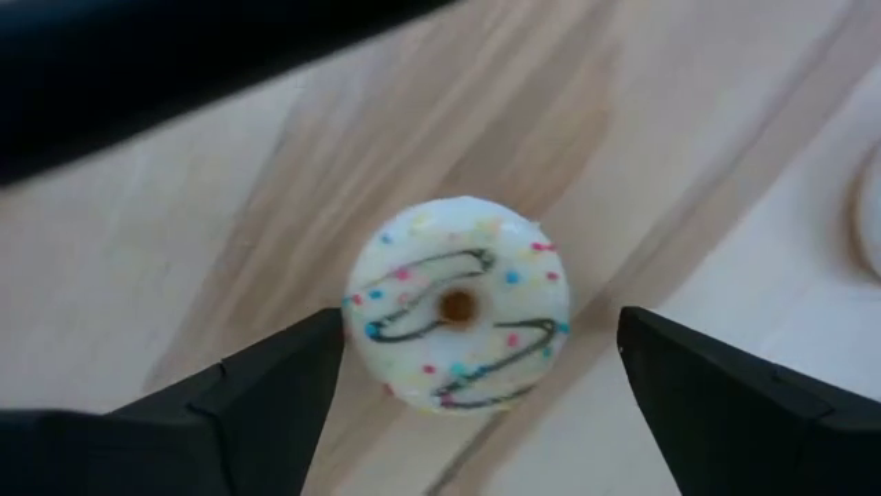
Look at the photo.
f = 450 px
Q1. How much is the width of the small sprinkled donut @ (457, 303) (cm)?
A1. roughly 5.0 centimeters

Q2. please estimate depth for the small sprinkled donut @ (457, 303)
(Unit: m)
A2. Around 0.098 meters.

